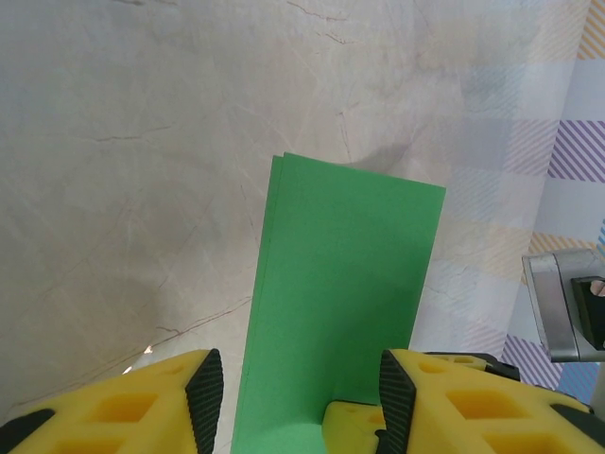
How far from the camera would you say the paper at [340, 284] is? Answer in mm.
Estimated at 141 millimetres.
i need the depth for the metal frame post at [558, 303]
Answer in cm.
That's 14.0 centimetres.
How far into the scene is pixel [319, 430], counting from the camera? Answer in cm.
Somewhere near 15.5 centimetres.
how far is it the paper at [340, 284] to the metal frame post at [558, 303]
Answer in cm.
About 8.3 centimetres apart.
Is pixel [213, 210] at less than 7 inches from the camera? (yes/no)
yes
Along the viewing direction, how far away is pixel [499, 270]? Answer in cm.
It's about 41.6 centimetres away.
